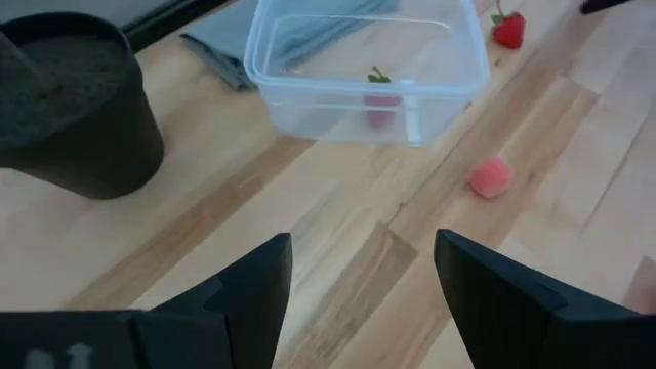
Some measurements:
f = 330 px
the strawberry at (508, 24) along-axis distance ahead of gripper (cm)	29.5
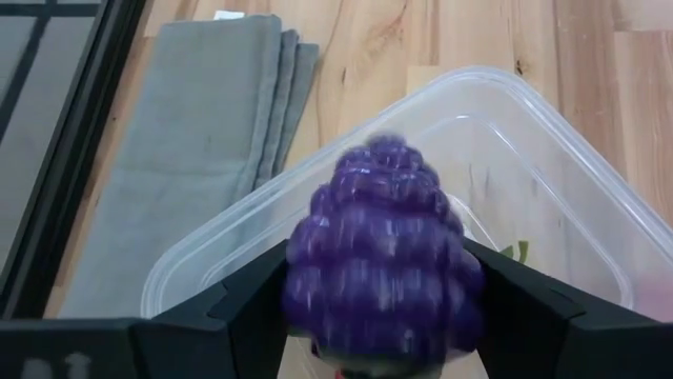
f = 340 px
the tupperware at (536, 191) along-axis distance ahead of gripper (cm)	9.5
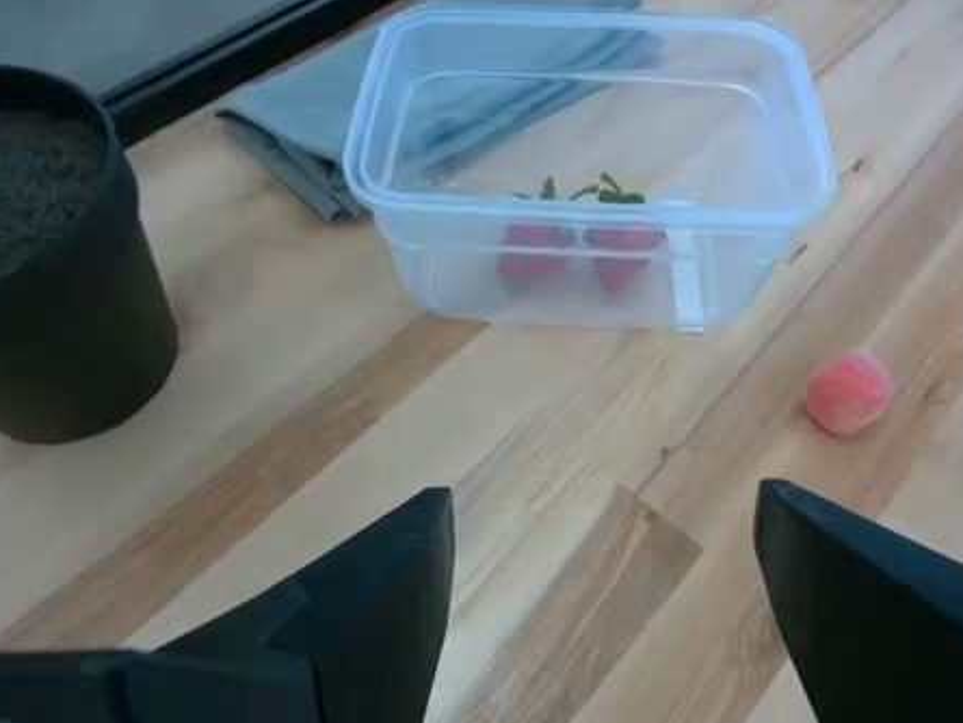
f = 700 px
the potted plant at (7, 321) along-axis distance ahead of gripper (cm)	11.0
